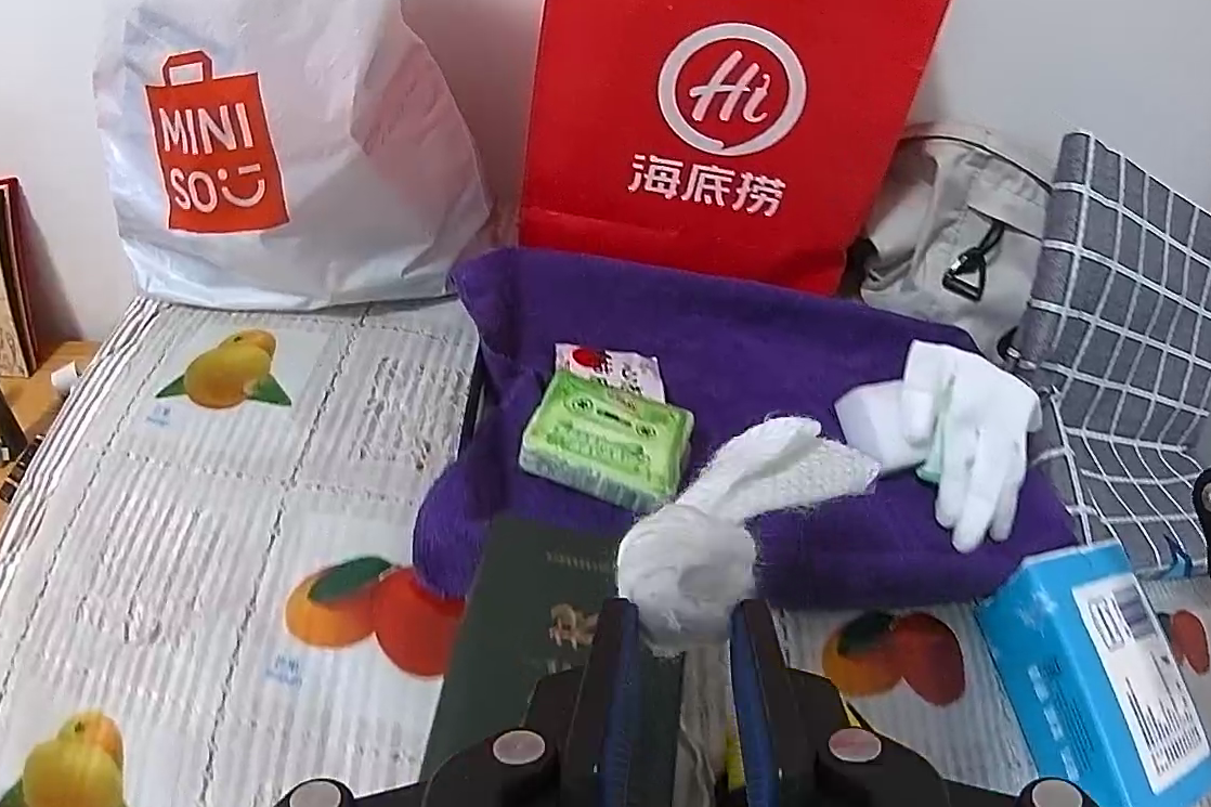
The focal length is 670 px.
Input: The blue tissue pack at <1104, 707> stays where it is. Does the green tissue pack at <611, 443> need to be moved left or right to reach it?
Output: Right
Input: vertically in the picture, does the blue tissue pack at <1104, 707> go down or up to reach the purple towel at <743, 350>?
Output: Up
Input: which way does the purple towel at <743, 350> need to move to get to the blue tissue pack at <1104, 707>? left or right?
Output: Right
